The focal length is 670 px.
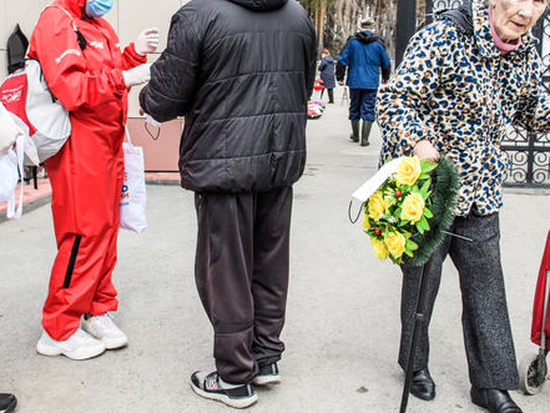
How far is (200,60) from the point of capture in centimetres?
279

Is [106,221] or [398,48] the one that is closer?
[106,221]

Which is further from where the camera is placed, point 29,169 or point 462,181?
point 29,169

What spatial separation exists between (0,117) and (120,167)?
2.96ft

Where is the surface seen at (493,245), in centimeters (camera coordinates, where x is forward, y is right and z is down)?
(301, 96, 17)

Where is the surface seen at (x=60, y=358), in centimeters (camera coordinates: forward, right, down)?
(346, -111, 78)

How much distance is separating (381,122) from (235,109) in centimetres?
63

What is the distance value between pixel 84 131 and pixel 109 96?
0.70ft

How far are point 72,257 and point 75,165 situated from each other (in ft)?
1.53

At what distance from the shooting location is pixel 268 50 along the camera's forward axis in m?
2.82

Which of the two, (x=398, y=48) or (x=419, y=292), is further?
(x=398, y=48)

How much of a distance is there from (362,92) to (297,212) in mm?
5107

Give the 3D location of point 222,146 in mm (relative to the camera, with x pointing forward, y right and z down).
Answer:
(2808, -221, -253)

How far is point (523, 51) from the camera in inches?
117

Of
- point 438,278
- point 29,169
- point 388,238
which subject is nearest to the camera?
point 388,238

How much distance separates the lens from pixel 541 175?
28.4 feet

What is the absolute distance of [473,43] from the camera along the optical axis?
111 inches

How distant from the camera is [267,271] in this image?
3.11 meters

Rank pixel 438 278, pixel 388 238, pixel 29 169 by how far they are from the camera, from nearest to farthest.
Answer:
pixel 388 238, pixel 438 278, pixel 29 169

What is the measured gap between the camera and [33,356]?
11.4 feet

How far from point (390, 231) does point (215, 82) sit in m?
0.95

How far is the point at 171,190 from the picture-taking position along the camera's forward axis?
7.59 m

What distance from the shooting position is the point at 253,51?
9.14 feet
